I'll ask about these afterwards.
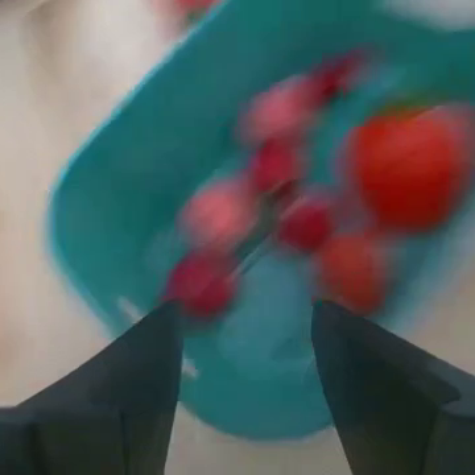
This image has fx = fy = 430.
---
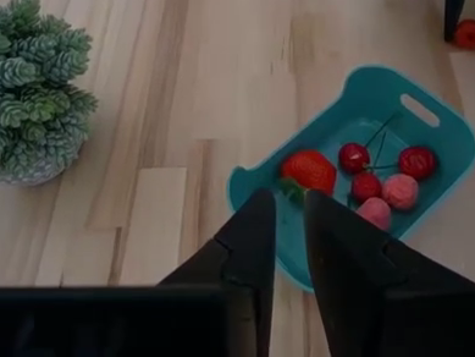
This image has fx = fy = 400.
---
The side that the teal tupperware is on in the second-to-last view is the left.
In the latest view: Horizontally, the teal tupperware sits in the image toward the right.
